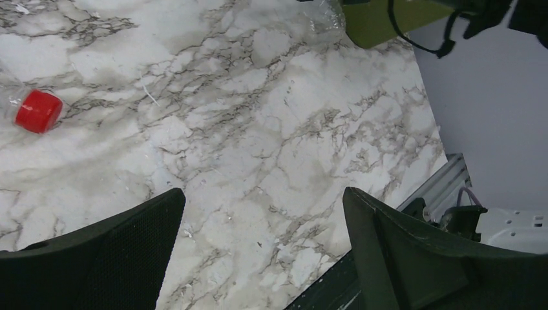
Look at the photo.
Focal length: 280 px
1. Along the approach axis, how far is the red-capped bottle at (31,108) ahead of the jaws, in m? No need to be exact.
The red-capped bottle at (31,108): 0.08 m.
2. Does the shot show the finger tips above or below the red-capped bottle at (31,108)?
In the shot, the finger tips are below the red-capped bottle at (31,108).
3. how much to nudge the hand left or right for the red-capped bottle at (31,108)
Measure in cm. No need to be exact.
Looks like 17 cm to the left.
